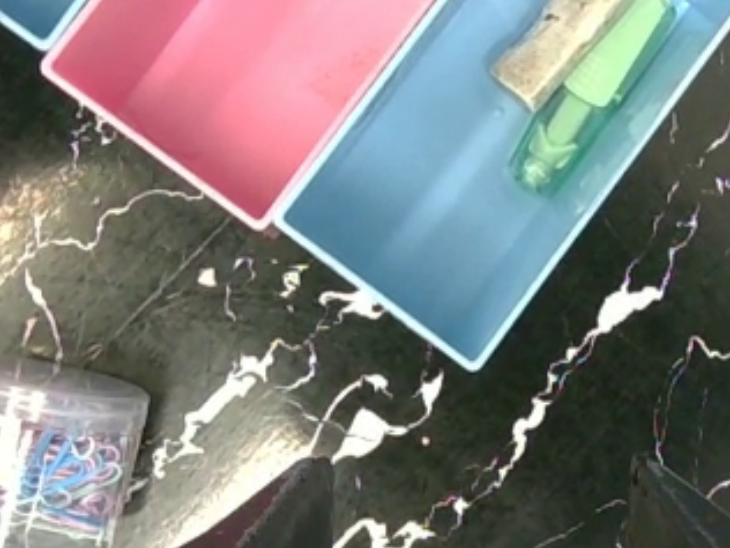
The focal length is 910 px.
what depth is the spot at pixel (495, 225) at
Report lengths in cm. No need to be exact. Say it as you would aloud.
Thirty-three centimetres.

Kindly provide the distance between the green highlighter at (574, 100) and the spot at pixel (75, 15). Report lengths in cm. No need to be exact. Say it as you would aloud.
Sixteen centimetres.

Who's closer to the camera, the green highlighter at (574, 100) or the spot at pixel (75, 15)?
The spot at pixel (75, 15).

